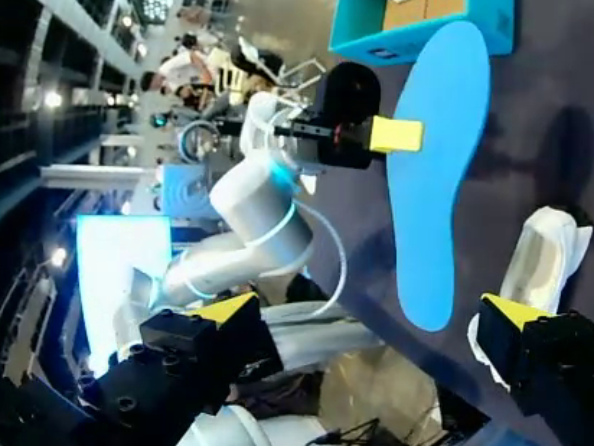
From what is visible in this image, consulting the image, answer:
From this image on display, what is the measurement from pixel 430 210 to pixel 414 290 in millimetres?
78

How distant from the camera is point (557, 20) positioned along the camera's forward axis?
9.77 inches

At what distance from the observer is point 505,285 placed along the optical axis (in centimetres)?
31.2

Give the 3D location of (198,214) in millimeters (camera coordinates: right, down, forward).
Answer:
(-1073, -71, 3166)

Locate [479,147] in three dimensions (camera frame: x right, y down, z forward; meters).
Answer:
(0.298, -0.122, 0.424)

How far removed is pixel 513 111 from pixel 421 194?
0.316 metres

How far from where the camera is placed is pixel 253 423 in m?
0.346

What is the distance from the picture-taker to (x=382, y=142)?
0.217 meters

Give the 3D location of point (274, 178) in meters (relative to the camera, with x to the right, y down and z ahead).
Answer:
(-0.032, -0.062, 0.427)

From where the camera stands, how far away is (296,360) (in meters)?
1.366

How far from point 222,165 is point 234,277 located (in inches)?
90.55

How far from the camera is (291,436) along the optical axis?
263.5 centimetres

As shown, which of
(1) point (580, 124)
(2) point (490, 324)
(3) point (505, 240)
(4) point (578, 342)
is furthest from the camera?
(3) point (505, 240)

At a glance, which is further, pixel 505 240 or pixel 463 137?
pixel 505 240

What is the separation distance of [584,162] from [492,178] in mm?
161

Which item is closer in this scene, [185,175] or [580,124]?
[580,124]

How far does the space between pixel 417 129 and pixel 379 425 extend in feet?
7.919

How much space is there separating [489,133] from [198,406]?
513 mm

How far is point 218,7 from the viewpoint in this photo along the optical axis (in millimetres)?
5525

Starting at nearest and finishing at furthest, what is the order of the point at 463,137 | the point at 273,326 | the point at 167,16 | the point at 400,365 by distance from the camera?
the point at 463,137 < the point at 273,326 < the point at 400,365 < the point at 167,16

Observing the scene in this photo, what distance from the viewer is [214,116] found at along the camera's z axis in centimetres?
321.5

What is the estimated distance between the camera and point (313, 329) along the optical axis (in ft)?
4.856

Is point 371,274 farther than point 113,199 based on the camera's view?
No
